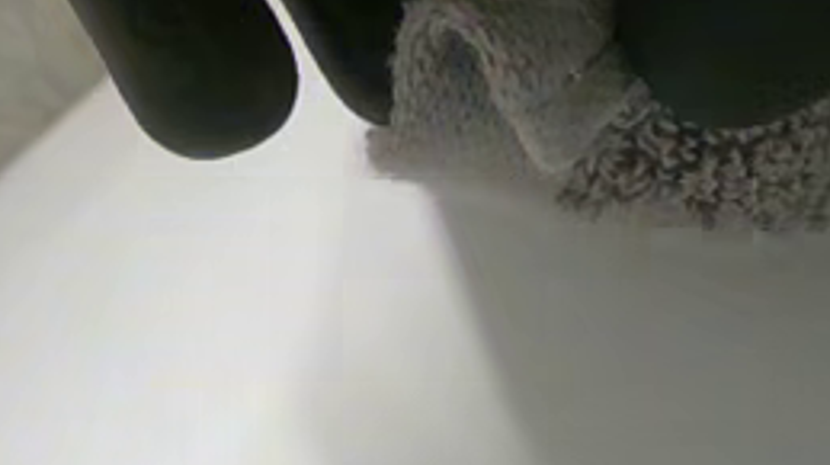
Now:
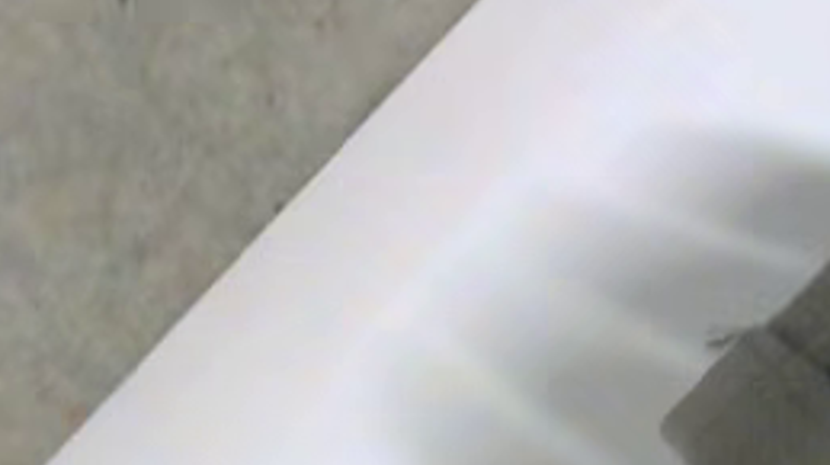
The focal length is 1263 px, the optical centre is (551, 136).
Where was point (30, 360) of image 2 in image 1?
[21, 71]
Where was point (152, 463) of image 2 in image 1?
[117, 135]
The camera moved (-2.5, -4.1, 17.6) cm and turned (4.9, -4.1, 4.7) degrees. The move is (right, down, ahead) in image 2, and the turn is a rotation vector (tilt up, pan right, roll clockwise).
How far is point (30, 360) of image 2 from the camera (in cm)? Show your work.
Same point in image 1: (21, 71)
Lens distortion: small
Corrected for the turn = (21, 71) rotated by (-4.9, 4.1, -4.7) degrees = (125, 218)
Shift in y = 218 - 360 = -142 px
Pixels from centre = 218 - 136 = 82 px
Depth = (focal length * move down - pixels from centre * move ahead) / shift = (1263 * (-4.1) - 82 * 17.6) / (-142) = (-5178.3 - 1443.2) / (-142) = -6621.5 / (-142) = 46.6 cm
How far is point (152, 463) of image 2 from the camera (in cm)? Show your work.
Same point in image 1: (117, 135)
Lens distortion: small
Corrected for the turn = (117, 135) rotated by (-4.9, 4.1, -4.7) degrees = (220, 273)
Shift in y = 273 - 463 = -190 px
Pixels from centre = 273 - 136 = 137 px
Depth = (focal length * move down - pixels from centre * move ahead) / shift = (1263 * (-4.1) - 137 * 17.6) / (-190) = (-5178.3 - 2411.2) / (-190) = -7589.5 / (-190) = 39.9 cm
